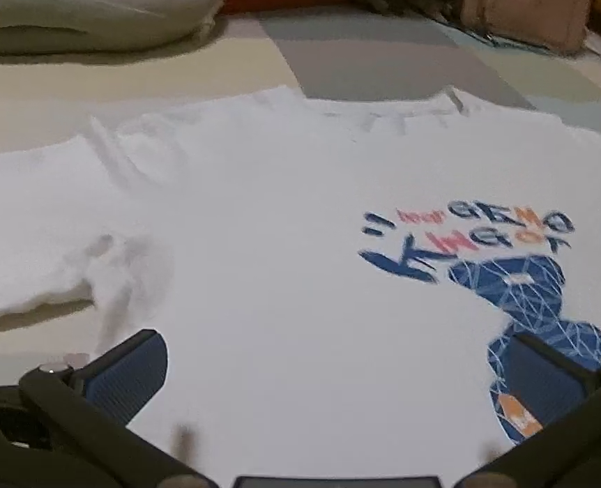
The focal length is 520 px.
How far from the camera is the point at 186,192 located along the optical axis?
0.28 meters

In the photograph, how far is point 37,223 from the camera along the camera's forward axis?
245mm

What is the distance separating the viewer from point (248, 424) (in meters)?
0.18

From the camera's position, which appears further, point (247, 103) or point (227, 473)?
point (247, 103)

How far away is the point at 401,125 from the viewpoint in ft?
1.24

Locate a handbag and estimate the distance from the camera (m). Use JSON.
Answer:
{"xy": [517, 1], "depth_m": 0.633}

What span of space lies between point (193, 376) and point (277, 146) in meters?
0.18

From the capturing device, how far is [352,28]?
56.6 centimetres

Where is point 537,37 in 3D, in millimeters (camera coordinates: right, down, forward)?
(341, -297, 654)

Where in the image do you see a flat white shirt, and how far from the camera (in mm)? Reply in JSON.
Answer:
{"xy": [287, 245], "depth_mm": 262}

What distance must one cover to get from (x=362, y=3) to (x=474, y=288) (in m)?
0.52

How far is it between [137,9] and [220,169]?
0.21 m

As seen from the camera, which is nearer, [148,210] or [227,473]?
[227,473]

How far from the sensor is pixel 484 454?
178mm

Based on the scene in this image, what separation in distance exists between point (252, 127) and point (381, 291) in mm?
163

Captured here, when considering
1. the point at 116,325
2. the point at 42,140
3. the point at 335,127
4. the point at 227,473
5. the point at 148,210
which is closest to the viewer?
the point at 227,473

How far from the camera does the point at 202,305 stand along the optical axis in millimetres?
223

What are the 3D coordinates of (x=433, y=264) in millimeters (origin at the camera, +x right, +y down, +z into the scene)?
(69, 11, 263)

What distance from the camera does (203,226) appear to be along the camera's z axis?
0.26 m

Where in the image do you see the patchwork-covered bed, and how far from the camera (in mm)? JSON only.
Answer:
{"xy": [413, 64], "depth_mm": 498}
